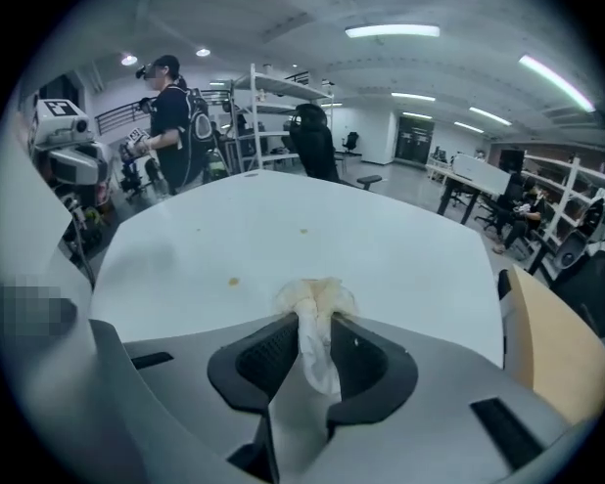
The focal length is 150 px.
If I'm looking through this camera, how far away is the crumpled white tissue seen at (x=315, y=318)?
The depth is 100 millimetres.
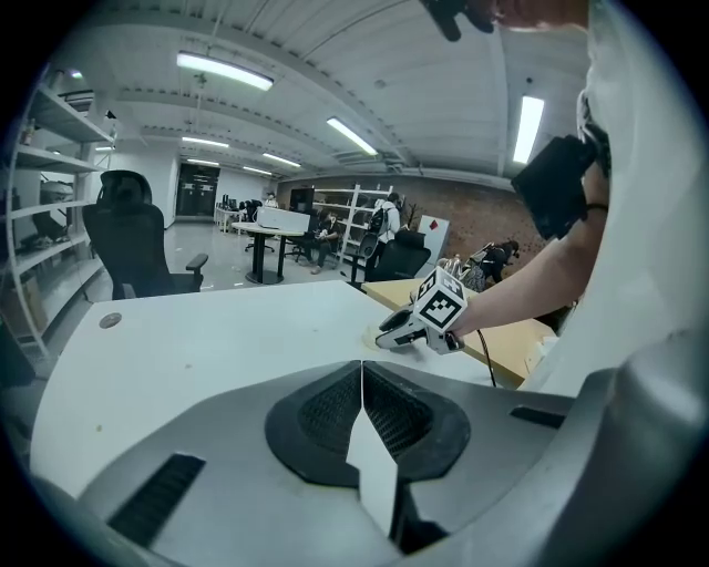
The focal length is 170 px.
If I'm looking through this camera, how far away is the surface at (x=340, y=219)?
The depth is 4310 millimetres.
